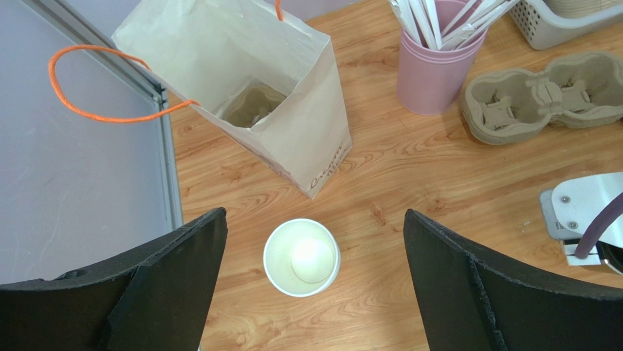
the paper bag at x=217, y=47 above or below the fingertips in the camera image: Above.
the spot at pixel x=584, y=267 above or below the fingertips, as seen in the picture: Below.
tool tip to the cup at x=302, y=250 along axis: 13 centimeters.
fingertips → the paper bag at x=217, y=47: 39 centimeters.
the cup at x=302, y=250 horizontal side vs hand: Left.
